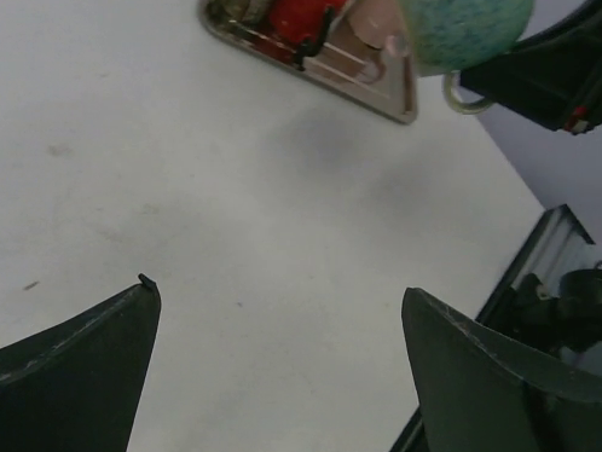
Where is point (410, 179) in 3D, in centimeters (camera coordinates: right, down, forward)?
(15.3, -6.5, 67.2)

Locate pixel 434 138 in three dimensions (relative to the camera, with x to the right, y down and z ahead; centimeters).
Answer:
(20.5, -13.4, 73.9)

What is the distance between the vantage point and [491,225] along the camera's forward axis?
734 mm

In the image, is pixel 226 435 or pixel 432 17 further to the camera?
pixel 226 435

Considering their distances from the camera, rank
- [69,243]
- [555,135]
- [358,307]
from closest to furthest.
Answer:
1. [69,243]
2. [358,307]
3. [555,135]

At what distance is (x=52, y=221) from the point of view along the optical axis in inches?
16.03

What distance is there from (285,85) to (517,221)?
1.446ft

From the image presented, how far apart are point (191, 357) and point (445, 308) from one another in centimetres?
34.9

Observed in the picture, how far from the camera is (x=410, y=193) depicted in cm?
66.1

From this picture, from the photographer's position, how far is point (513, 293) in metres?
0.686

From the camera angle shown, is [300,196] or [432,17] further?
[300,196]

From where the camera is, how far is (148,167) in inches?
18.63

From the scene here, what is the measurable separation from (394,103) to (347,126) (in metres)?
0.113

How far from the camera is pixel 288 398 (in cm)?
45.9

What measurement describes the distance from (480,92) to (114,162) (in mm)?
333

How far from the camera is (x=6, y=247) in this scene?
0.381m

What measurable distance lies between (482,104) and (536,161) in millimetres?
538

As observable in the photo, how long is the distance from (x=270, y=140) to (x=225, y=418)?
1.026 feet

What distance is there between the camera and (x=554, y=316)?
609 mm

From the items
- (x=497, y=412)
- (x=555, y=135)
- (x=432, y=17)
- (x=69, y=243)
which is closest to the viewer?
(x=497, y=412)

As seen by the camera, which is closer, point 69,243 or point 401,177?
point 69,243

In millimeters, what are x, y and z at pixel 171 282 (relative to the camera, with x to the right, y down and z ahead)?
(-122, 53, 441)

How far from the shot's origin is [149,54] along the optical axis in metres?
0.524
